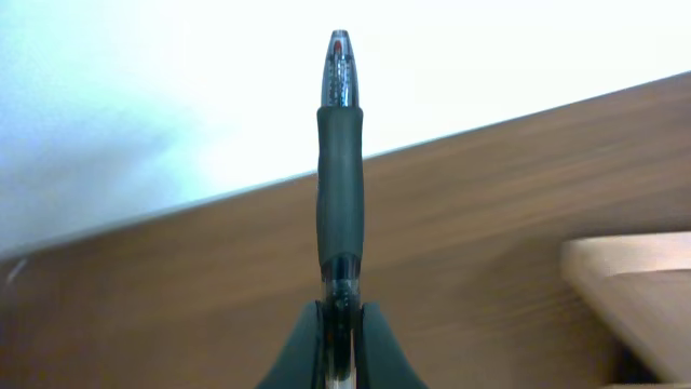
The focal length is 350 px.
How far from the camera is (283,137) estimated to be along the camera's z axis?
1.377ft

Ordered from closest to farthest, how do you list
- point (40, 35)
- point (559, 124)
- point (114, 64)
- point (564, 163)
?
point (40, 35) → point (114, 64) → point (564, 163) → point (559, 124)

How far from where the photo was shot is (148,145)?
0.38 m

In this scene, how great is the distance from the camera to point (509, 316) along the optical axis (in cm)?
35.9

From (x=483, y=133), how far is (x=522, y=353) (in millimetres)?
272

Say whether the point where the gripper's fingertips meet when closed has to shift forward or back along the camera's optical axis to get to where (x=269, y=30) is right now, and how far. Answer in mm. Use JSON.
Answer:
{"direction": "forward", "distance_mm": 204}

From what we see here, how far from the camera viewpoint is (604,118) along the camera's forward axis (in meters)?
0.46

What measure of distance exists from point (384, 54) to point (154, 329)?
0.40 metres

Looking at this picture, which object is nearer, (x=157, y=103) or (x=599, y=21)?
(x=157, y=103)

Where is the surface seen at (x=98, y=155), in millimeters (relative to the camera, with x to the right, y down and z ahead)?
(-272, -44, 381)

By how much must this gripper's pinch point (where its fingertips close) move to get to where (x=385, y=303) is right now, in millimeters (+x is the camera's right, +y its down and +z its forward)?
(44, 85, 290)

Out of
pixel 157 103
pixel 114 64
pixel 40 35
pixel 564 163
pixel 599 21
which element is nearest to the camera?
pixel 40 35

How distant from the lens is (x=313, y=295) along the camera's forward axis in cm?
40.2

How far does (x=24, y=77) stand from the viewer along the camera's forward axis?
29.0cm

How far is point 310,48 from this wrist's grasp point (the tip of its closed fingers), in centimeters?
28.5

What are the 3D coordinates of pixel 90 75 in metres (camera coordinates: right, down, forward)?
(-0.222, -0.104, 0.300)

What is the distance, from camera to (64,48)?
27.6 centimetres

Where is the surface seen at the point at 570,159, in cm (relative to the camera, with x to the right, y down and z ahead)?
(27.9, -4.5, 43.3)

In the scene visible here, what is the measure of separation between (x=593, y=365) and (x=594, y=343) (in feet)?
0.07

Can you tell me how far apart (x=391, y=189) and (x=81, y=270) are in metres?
0.43

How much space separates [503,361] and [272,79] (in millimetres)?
357

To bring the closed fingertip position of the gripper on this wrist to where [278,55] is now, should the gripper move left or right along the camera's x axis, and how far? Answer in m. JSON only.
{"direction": "left", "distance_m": 0.062}

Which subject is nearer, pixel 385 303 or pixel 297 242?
pixel 385 303

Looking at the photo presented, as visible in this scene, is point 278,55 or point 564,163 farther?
point 564,163

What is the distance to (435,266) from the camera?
1.300ft

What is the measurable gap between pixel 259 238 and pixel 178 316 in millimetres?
130

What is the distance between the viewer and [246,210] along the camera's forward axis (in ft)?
1.55
